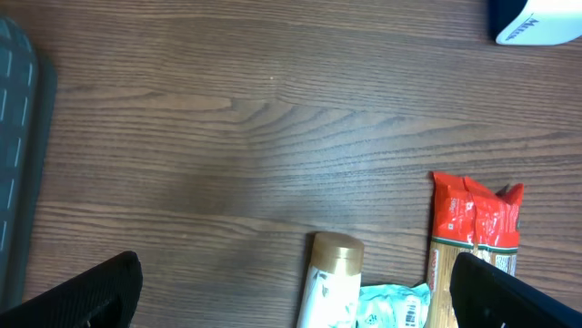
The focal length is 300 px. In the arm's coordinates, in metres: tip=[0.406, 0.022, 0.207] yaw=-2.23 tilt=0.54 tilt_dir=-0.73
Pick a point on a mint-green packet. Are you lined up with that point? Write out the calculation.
Mint-green packet: pixel (393, 304)
Spot straight below the gripper: (281, 214)
Error right in the image ≈ 0.108 m
Error up in the image ≈ -0.082 m
Image right, in the arm's axes = (cos(yaw), sin(yaw)) = (cos(-2.23), sin(-2.23)) = (-0.612, -0.790)
Image up, in the arm's axes = (-sin(yaw), cos(yaw)) = (0.790, -0.612)
Move = error right × image right + error up × image up = 0.108 × (-0.612, -0.790) + (-0.082) × (0.790, -0.612) = (-0.131, -0.035) m
New position = tip + move = (0.406, 0.022) + (-0.131, -0.035) = (0.275, -0.013) m
Length of the move = √((-0.131)² + (-0.035)²) = 0.136 m
Lined up (within 0.02 m)? 0.136 ≥ 0.02, so no
